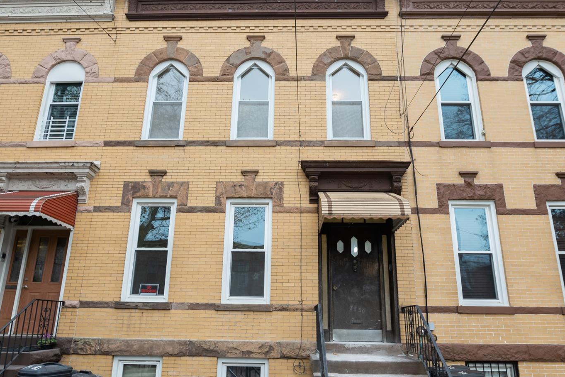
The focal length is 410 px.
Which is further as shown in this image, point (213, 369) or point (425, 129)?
point (425, 129)

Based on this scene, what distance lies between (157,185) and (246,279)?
269 centimetres

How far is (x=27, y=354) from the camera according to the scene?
6.78 m

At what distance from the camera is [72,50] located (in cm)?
993

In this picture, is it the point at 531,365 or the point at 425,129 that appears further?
the point at 425,129

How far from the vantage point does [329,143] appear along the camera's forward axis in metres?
8.80

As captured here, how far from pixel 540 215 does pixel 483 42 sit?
416cm

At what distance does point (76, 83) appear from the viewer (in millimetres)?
9837

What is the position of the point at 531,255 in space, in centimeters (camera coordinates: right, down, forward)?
(483, 130, 788)

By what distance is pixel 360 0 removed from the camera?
1003cm

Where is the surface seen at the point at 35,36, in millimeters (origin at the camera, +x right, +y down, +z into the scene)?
(-5891, -3581, 10134)

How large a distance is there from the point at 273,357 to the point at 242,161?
13.0 feet

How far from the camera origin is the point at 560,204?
27.2ft

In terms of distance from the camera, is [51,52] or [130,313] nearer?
[130,313]

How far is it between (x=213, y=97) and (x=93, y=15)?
12.1ft

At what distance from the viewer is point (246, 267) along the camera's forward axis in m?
8.13

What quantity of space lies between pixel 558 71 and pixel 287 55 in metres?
6.12

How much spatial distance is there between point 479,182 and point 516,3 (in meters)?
4.57

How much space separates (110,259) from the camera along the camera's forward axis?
8161mm

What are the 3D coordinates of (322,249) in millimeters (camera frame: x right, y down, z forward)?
(814, 1240, 8176)

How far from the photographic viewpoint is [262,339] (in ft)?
24.6
